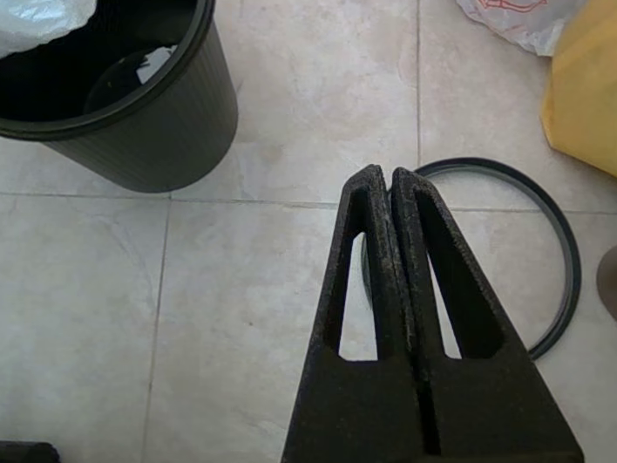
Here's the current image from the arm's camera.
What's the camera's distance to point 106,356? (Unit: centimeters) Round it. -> The depth is 66 cm.
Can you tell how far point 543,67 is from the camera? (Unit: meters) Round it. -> I'd estimate 0.68 m.
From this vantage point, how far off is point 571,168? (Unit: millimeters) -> 662 mm or so.
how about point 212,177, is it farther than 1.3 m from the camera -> no
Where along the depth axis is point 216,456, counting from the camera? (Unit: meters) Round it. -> Approximately 0.63 m.
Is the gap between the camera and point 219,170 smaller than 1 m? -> yes
